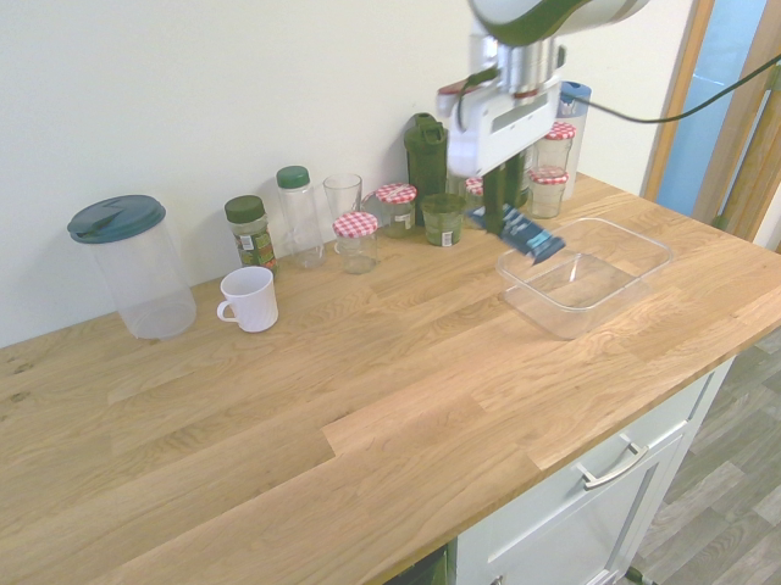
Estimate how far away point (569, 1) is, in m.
0.332
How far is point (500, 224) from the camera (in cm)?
58.6
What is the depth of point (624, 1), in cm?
39.1
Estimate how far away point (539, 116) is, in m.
0.571
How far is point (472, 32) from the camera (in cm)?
48.4
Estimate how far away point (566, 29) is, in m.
0.381
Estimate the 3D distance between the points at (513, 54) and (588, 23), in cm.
8.8
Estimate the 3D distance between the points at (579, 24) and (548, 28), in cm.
5.0
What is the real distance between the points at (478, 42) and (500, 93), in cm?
5.4
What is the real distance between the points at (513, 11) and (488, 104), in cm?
11.9
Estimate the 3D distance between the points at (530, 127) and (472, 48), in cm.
11.8
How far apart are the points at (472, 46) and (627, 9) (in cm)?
14.4
